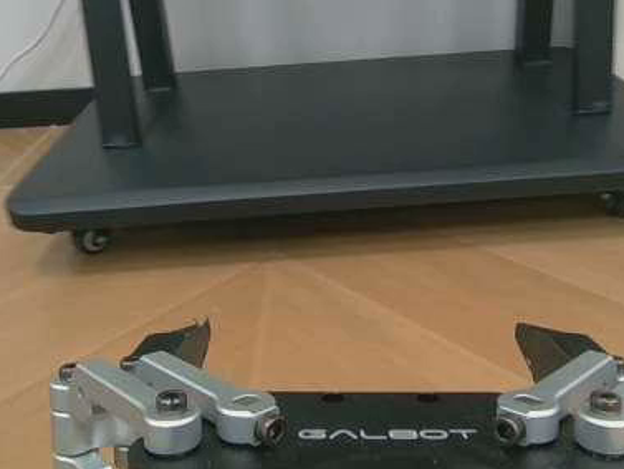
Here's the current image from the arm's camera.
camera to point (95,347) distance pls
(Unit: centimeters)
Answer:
43.6 cm
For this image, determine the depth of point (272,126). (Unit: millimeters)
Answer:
585 mm
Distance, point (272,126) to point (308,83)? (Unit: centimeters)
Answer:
12.2 cm
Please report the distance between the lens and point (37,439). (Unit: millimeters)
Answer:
374 mm
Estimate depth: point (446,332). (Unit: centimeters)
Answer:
42.9 cm
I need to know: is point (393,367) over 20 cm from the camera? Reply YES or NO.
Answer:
YES
